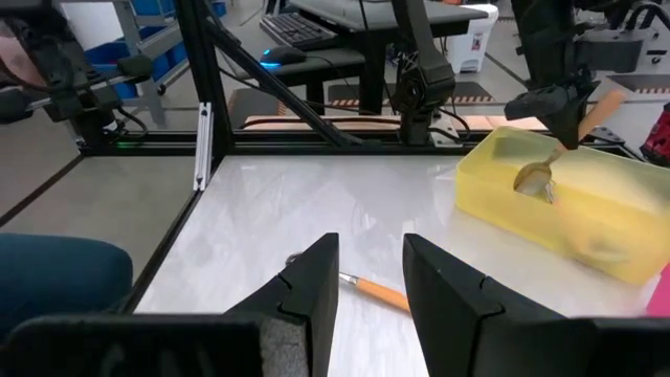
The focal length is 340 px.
The distance from the camera to the spot at pixel (71,217) is 1693 mm.
The distance from the camera to the spot at pixel (38,164) is 2113 mm.
In this image, the spot at pixel (220,116) is behind the spot at pixel (528,101) by roughly 212 mm.
The scene depth at the spot at pixel (388,38) is 915 mm.
The spot at pixel (567,145) appears at a camera distance of 434 mm.
The camera sees the spot at pixel (528,152) at a depth of 574 mm.
Measured point to point, the spot at pixel (567,145) and the spot at pixel (38,164) are 2766 mm apart.
Going straight from the spot at pixel (220,116) to the spot at pixel (71,217) covers 1611 mm.
